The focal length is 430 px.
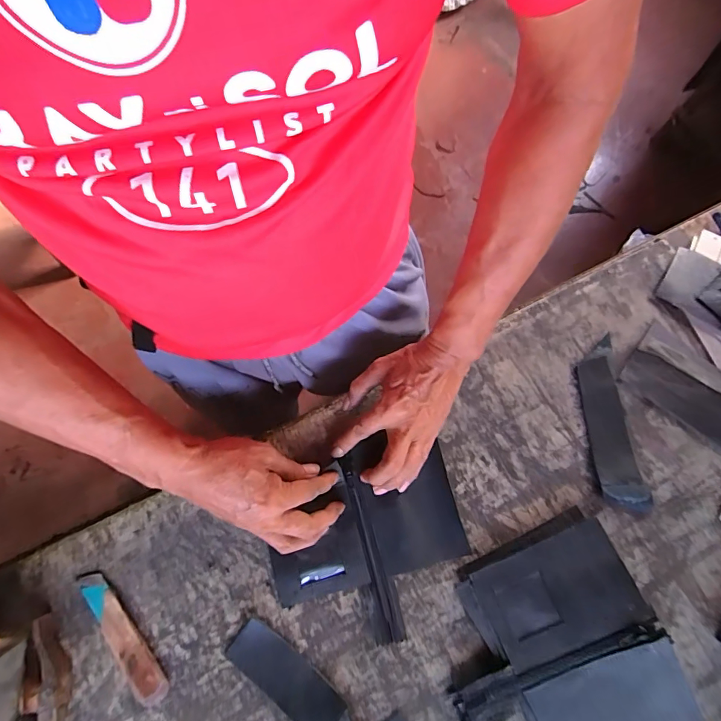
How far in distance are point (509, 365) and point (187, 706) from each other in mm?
455

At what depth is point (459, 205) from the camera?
151.5 cm

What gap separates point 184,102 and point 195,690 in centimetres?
47.4

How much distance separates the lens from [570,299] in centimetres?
48.3

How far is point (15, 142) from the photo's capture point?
19.0cm

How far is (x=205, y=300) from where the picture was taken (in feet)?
0.857

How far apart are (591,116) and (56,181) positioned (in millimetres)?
318

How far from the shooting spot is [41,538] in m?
1.151

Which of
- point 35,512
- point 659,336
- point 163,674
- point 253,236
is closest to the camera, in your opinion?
point 253,236

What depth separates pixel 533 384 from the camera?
46.4cm

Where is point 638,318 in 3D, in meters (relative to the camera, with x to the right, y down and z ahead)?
(0.313, -0.047, 0.480)

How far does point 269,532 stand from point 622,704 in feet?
1.151

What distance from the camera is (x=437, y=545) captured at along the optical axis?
0.419 m

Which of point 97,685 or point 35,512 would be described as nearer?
point 97,685

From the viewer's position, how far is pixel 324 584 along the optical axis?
413mm

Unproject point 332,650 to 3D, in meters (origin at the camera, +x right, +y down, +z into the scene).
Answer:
(-0.026, 0.274, 0.402)

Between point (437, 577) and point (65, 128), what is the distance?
0.439 m

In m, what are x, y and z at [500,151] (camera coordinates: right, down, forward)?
(0.107, -0.160, 0.326)

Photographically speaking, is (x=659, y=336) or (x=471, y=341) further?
(x=659, y=336)

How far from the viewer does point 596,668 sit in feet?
1.256

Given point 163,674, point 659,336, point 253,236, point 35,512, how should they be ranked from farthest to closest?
point 35,512, point 659,336, point 163,674, point 253,236

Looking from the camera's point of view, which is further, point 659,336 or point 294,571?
point 659,336

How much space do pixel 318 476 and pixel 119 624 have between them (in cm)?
23.4
